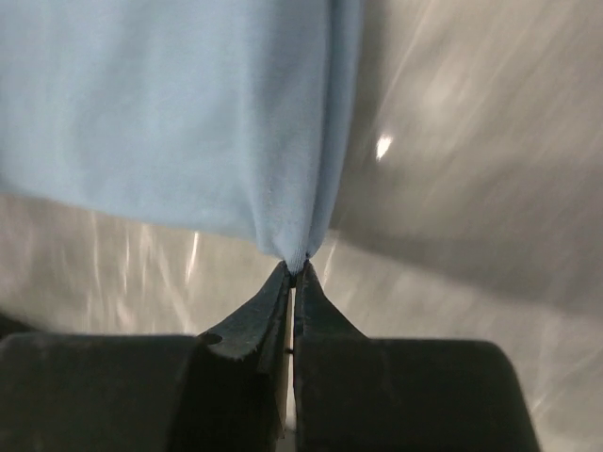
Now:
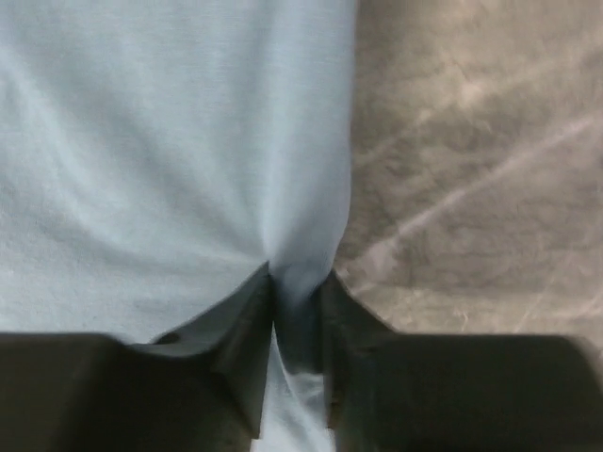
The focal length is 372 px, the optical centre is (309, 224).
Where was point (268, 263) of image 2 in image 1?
moved
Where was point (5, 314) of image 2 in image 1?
out of view
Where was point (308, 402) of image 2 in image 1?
out of view
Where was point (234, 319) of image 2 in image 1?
on the gripper
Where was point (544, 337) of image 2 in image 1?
on the gripper
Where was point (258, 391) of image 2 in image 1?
on the gripper
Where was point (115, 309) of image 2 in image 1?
out of view
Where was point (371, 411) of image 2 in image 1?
on the gripper
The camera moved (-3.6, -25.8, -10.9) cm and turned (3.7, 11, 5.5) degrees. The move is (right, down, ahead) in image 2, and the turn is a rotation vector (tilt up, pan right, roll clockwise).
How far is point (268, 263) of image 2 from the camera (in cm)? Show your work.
Match in image 1: it moved, so can't triangulate
Depth by eye: about 14.2 cm
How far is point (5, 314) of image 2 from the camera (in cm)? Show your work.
Match in image 1: out of view, so can't triangulate
Depth by eye: about 19.8 cm
